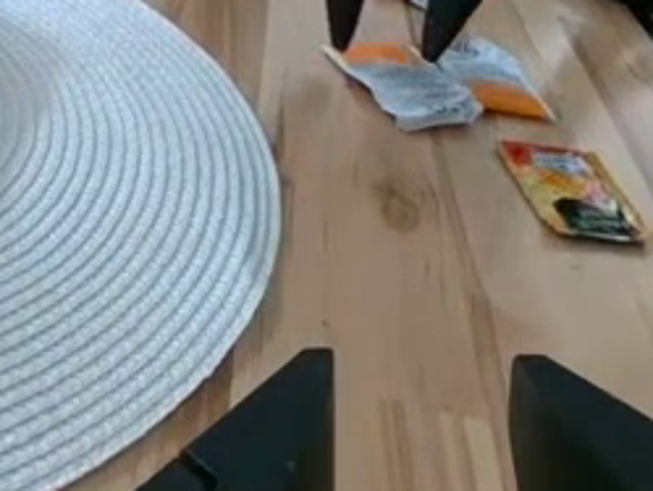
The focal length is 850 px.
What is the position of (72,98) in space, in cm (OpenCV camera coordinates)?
(-10.3, -5.9, 34.8)

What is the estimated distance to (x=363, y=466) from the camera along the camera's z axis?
9.96 inches

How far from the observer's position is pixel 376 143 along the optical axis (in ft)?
1.329

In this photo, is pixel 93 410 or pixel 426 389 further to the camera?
pixel 426 389

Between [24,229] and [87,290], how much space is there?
33mm

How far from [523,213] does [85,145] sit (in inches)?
7.87

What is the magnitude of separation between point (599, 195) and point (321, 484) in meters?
0.376

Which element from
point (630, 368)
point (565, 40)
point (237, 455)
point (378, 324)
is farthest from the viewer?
point (565, 40)

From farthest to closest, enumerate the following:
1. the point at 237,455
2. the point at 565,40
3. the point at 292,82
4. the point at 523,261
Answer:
the point at 565,40, the point at 292,82, the point at 523,261, the point at 237,455

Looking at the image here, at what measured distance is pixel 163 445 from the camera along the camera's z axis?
23.7 cm

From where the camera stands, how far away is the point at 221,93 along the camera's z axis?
0.388 m

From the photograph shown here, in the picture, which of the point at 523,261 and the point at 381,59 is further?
the point at 381,59

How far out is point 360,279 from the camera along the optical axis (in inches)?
12.62

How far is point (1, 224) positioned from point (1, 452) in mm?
89

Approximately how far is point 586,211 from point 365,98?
4.93 inches

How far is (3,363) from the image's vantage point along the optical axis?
240mm

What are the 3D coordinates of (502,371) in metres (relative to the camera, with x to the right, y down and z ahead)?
(0.064, 0.046, 0.306)

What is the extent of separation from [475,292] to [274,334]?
0.095 metres

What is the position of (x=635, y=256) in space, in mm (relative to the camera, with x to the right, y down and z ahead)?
(150, 5, 404)

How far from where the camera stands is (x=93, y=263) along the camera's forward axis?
11.03 inches

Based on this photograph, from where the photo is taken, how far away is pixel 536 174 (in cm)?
42.8

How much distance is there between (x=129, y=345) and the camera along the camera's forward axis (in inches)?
10.17

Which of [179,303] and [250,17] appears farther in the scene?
[250,17]
